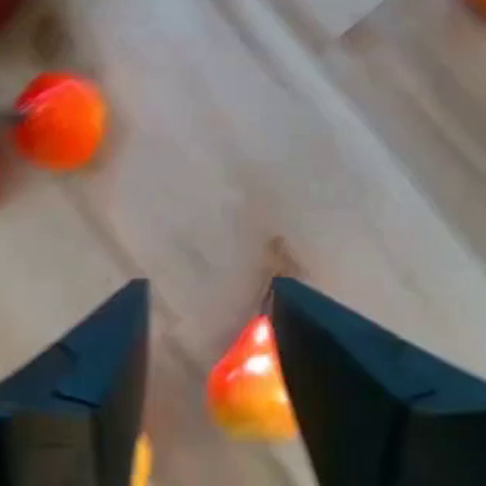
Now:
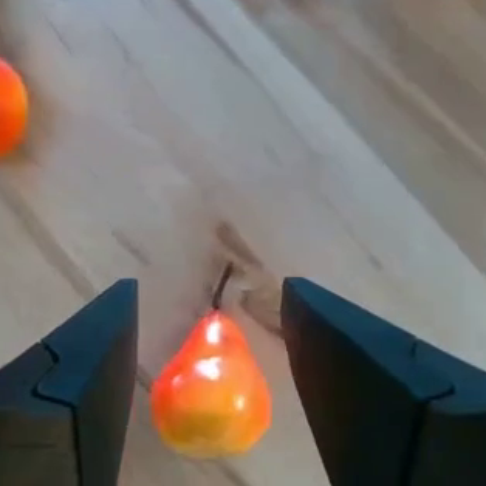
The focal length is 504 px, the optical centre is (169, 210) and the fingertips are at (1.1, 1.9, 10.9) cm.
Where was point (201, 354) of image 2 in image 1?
[249, 351]
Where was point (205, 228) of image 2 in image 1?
[256, 237]
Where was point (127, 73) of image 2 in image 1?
[194, 97]
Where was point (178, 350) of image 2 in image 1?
[229, 348]
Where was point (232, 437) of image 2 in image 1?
[275, 425]
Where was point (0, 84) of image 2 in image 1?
[84, 105]
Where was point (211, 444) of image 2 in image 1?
[257, 431]
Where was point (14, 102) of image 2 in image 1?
[94, 122]
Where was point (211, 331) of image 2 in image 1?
[259, 333]
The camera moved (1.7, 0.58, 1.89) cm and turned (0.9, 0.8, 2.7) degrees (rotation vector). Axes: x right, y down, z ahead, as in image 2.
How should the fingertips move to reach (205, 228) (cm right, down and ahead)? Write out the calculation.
Match in image 1: (256, 237)
Lens distortion: small
Corrected for the turn = (256, 237) rotated by (-0.9, -0.8, -2.7) degrees = (250, 241)
Disparity in x = 250 - 205 = 45 px
Pixels from centre = 250 - 169 = 81 px
Depth = (focal length · move right - pixels from centre · move ahead) / disparity = (504 · 1.7 - 81 · 1.89) / 45 = (856.8 - 153.09) / 45 = 703.71 / 45 = 15.6 cm
Right of the camera = (x - centre x) · depth / focal length = (205 - 169) · 15.6 / 504 = 1.1 cm
Down from the camera = (y - centre y) · depth / focal length = (228 - 210) · 15.6 / 504 = 0.6 cm
Offset = (right, down, depth) - fingertips = (1.1, 0.6, 15.6) - (1.1, 1.9, 10.9) = (0.0, -1.3, 4.7) cm
Between the fingers? no
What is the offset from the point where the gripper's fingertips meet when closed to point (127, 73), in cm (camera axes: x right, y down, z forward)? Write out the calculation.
Match in image 1: (194, 97)
Lens distortion: small
Corrected for the turn = (194, 97) rotated by (-0.9, -0.8, -2.7) degrees = (182, 104)
Disparity in x = 182 - 127 = 55 px
Pixels from centre = 182 - 169 = 13 px
Depth = (focal length · move right - pixels from centre · move ahead) / disparity = (504 · 1.7 - 13 · 1.89) / 55 = (856.8 - 24.57) / 55 = 832.23 / 55 = 15.1 cm
Right of the camera = (x - centre x) · depth / focal length = (127 - 169) · 15.1 / 504 = -1.3 cm
Down from the camera = (y - centre y) · depth / focal length = (73 - 210) · 15.1 / 504 = -4.1 cm
Offset = (right, down, depth) - fingertips = (-1.3, -4.1, 15.1) - (1.1, 1.9, 10.9) = (-2.4, -6.0, 4.2) cm
Between the fingers? no
